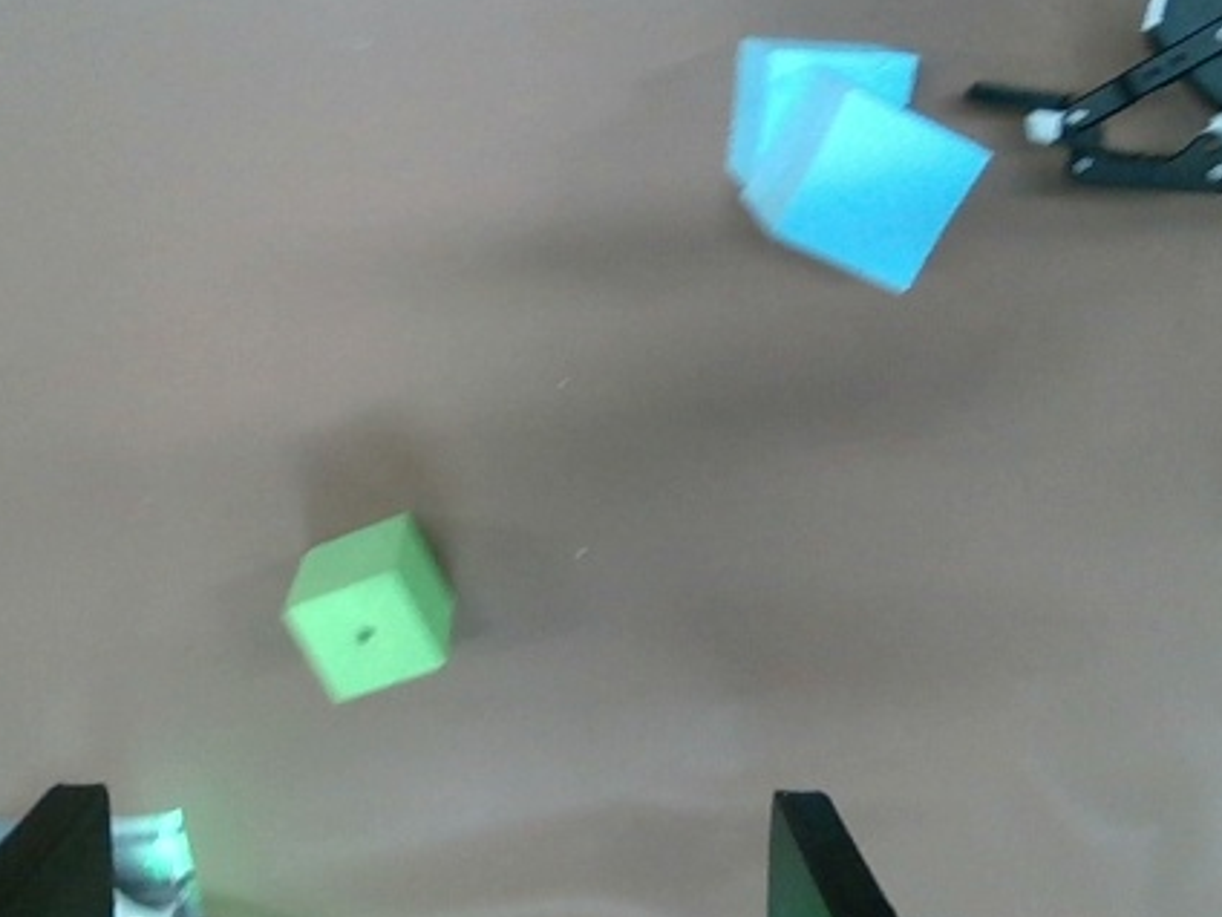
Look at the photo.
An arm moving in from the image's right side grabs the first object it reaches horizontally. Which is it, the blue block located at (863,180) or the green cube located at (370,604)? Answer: the blue block
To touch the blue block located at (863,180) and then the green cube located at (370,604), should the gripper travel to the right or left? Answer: left
